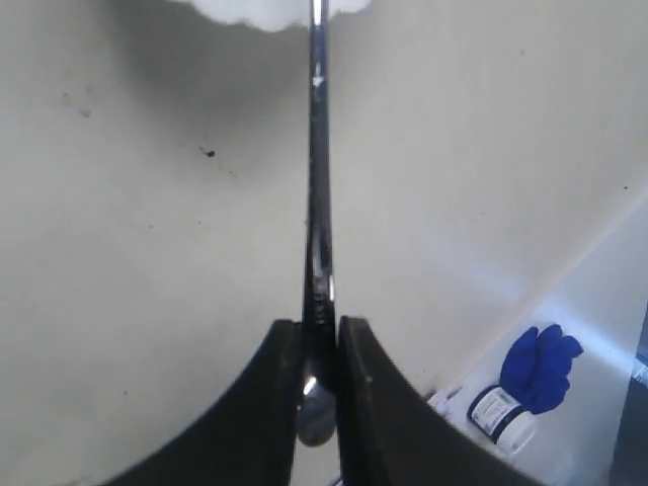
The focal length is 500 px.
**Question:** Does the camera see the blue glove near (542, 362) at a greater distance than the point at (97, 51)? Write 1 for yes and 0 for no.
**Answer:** 1

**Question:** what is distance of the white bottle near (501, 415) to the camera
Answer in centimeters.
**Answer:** 58.3 cm.

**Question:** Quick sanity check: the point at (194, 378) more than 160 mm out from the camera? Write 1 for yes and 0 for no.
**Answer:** 1

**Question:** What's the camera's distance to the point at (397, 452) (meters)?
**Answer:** 0.067 m.

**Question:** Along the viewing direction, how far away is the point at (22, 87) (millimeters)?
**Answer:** 180 mm.

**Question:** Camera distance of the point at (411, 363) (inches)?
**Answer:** 18.4 in.

